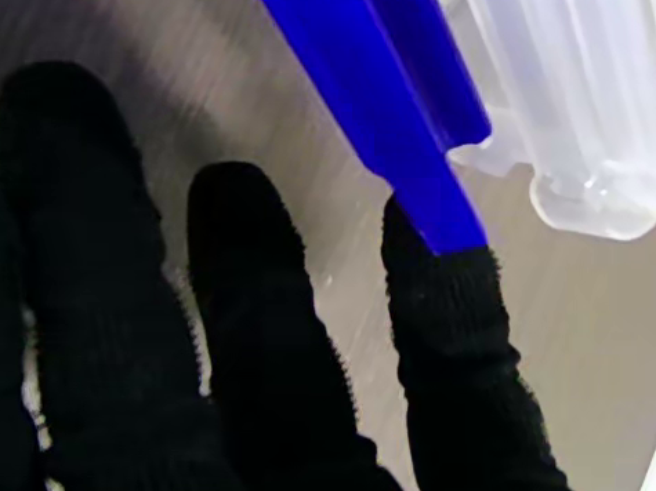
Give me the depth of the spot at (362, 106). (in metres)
Somewhere near 0.100 metres.
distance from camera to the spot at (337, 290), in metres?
The camera is 0.192 metres from the spot at (337, 290).
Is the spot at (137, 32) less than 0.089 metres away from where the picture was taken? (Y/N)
N.
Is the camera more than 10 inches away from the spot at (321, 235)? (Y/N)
N.
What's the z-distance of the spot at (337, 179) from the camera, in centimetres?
Roughly 18.0 centimetres from the viewpoint.
